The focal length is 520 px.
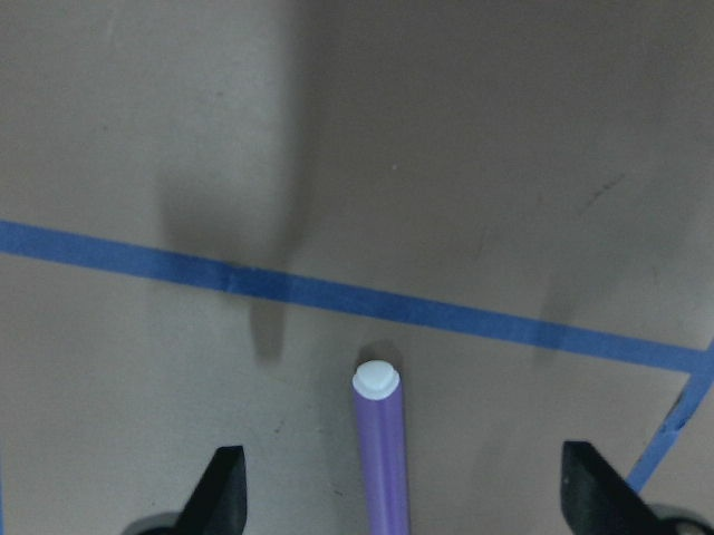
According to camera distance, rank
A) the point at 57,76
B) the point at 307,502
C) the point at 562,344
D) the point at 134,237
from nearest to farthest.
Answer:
the point at 57,76 → the point at 134,237 → the point at 562,344 → the point at 307,502

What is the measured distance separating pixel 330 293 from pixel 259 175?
42 mm

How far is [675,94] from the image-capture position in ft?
0.46

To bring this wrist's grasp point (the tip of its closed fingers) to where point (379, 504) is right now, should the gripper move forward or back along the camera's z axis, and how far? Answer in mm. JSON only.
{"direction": "forward", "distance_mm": 28}

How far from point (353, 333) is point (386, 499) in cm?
6.7

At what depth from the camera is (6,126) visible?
0.13 meters

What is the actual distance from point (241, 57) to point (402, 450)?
0.447ft

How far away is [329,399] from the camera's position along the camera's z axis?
0.582ft

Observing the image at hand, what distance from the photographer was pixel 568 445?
0.463 ft

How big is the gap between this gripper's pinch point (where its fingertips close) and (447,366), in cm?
3.4

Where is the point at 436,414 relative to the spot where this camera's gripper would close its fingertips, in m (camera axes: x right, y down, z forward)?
(0.015, -0.006, 0.025)

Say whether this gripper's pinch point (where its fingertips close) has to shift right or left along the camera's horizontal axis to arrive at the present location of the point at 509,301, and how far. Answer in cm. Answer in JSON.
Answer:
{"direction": "right", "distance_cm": 3.6}

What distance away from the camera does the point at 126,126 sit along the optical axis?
5.17 inches

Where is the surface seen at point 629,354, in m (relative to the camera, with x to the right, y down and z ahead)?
(0.094, 0.031, 0.181)

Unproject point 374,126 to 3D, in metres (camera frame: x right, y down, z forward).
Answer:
(0.003, -0.037, 0.137)

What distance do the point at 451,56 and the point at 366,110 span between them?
0.03m

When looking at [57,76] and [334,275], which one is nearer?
[57,76]

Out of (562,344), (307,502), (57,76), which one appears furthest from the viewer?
(307,502)

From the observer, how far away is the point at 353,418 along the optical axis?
18.2 cm

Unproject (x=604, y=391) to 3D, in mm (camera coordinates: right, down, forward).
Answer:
(88, 46, 188)

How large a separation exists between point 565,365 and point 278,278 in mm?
104

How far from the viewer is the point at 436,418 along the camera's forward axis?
186 millimetres

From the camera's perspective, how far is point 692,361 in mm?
185

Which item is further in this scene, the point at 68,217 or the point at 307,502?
the point at 307,502

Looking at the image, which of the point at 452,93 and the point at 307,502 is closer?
the point at 452,93

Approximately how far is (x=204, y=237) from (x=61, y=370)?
66mm

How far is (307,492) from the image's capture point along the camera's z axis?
19.7cm
